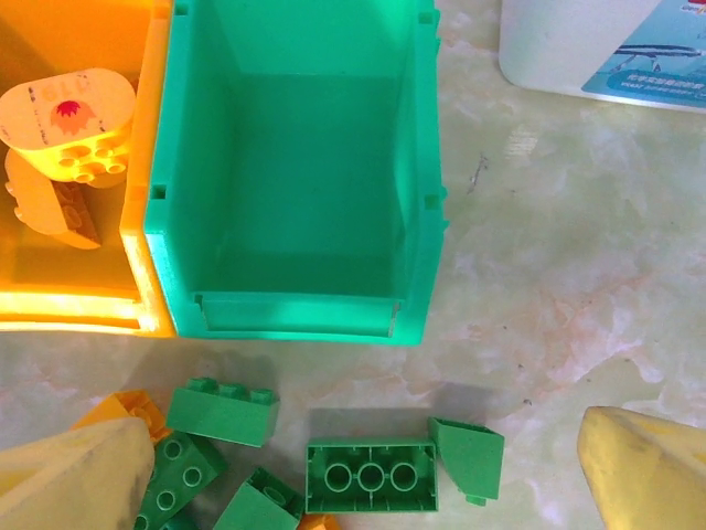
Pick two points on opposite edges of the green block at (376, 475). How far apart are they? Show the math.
Physical span ≈ 6.3 cm
Edge pixels: (307, 475), (436, 475)
Apparent span = 436 - 307 = 129 px
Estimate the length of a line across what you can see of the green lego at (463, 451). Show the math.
Physical span ≈ 2.9 cm
Edge pixels: (460, 489), (467, 424)
Apparent span = √((467 - 460)² + (489 - 424)²) = 65 px
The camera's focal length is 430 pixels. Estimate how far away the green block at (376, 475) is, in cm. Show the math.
Distance from the camera = focal length × physical span / apparent span = 430 × 6.3 / 129 = 21.0 cm
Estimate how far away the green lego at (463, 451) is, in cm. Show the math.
Distance from the camera = focal length × physical span / apparent span = 430 × 2.9 / 65 = 19.2 cm
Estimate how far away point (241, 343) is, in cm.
24.3
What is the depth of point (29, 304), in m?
0.206
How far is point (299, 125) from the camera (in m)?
0.267
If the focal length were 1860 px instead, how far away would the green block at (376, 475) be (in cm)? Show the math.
Distance from the camera = focal length × physical span / apparent span = 1860 × 6.3 / 129 = 90.8 cm
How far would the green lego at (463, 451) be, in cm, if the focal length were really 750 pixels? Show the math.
Distance from the camera = focal length × physical span / apparent span = 750 × 2.9 / 65 = 33.5 cm
